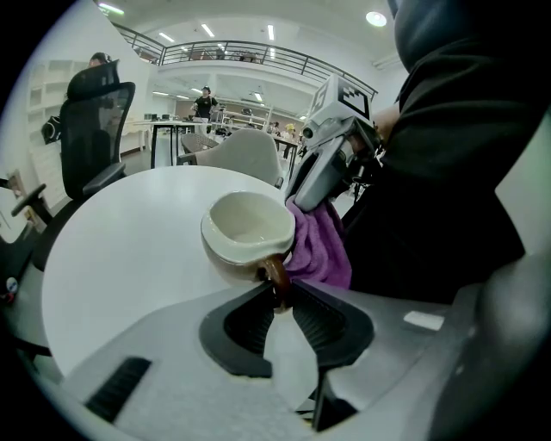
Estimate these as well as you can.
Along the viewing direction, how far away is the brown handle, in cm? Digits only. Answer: 7.9
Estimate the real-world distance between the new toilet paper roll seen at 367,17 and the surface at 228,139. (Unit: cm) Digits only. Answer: no new toilet paper roll in view
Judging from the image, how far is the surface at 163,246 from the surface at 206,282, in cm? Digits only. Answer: 8.2
